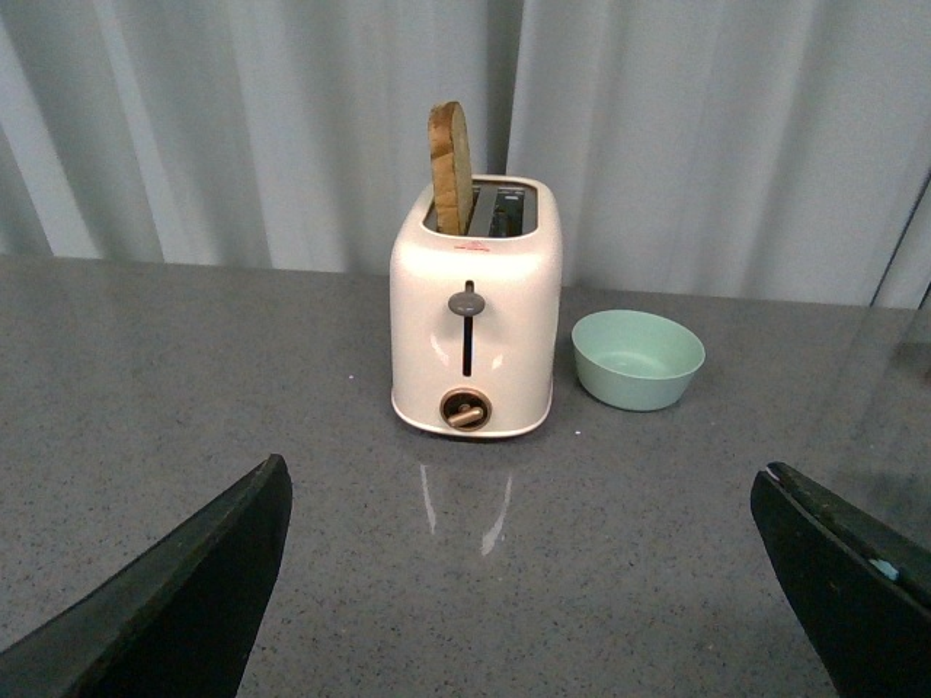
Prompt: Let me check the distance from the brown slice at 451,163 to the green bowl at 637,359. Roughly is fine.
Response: Roughly 0.28 m in a straight line.

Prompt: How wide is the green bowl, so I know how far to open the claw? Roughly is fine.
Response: Close to 0.11 m.

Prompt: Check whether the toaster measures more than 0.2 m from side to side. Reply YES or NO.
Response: NO

